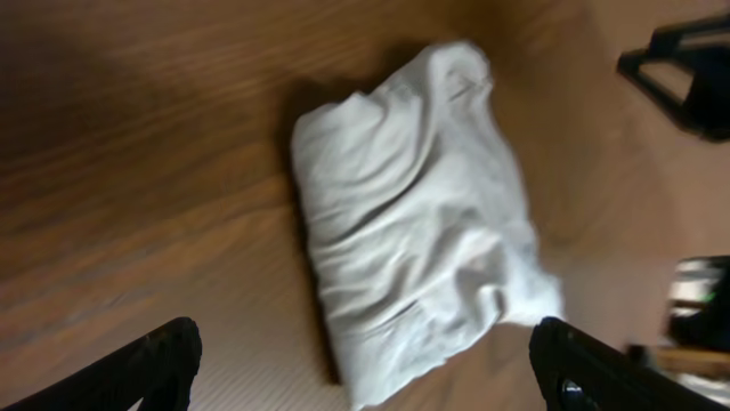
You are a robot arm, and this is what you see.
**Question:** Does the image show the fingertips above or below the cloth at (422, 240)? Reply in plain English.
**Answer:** In the image, the fingertips are below the cloth at (422, 240).

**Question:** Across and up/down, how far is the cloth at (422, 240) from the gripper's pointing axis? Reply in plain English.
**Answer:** Shift 36 mm to the right and 53 mm down.

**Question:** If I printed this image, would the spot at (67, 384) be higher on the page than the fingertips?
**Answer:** No.

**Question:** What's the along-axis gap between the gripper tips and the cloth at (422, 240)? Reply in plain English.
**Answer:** Still 134 mm.

